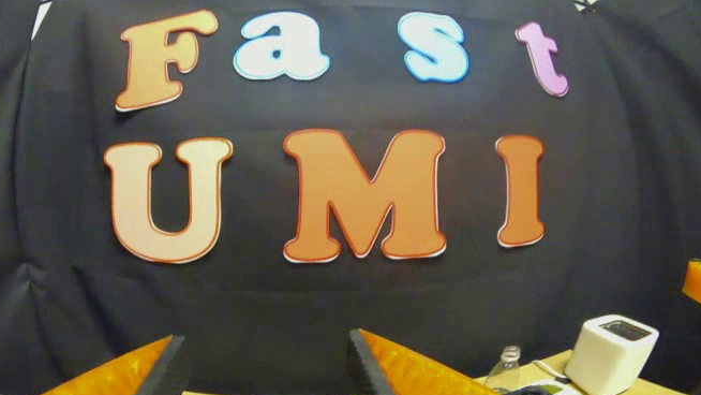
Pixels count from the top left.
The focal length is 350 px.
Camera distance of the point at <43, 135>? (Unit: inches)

22.4

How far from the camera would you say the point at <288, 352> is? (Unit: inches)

27.4

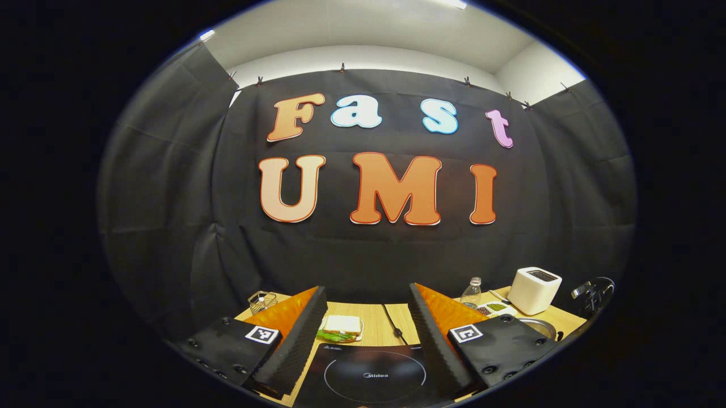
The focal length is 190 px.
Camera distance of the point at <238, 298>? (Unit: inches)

25.4

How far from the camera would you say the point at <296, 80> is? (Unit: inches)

30.9

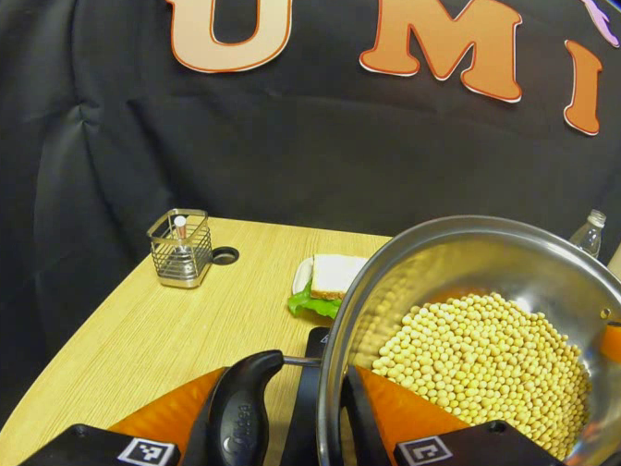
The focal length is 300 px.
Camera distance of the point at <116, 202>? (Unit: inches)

25.0

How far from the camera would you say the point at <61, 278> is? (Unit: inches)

20.5

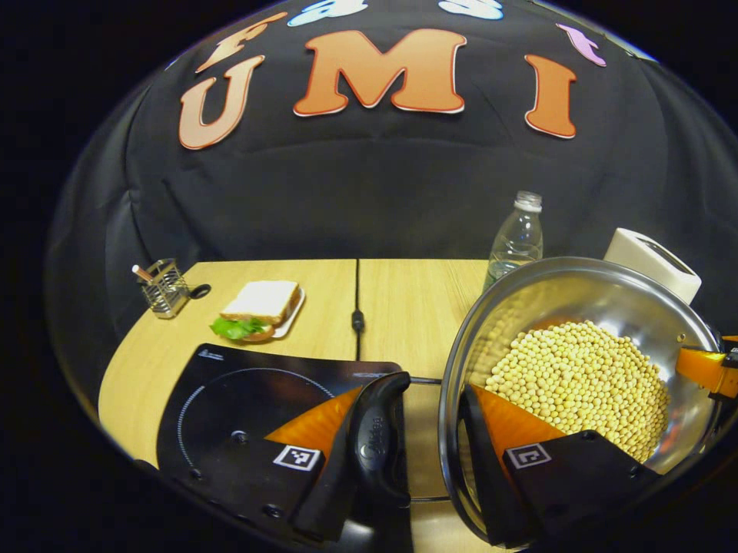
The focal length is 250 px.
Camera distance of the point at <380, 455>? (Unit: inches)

3.1

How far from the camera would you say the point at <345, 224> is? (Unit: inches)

23.7

